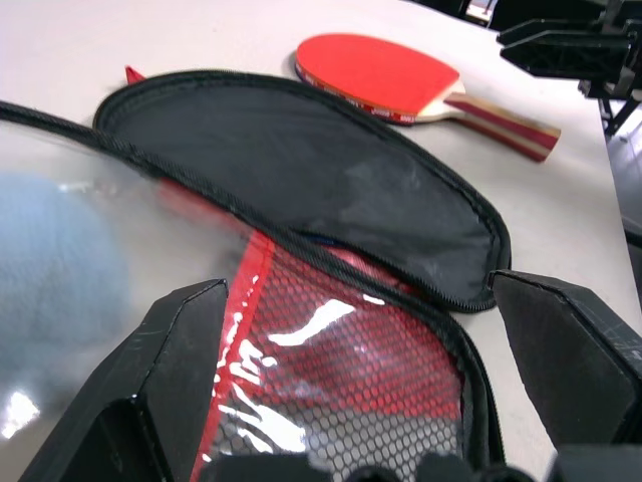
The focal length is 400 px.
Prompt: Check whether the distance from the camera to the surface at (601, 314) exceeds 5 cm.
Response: Yes.

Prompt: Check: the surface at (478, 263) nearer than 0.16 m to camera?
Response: No.

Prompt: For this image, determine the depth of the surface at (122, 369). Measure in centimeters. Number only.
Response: 6.2

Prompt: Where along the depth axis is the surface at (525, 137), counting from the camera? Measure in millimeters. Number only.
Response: 305

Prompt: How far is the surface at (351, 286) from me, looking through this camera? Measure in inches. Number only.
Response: 5.8

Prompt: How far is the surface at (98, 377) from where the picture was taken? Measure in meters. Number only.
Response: 0.062

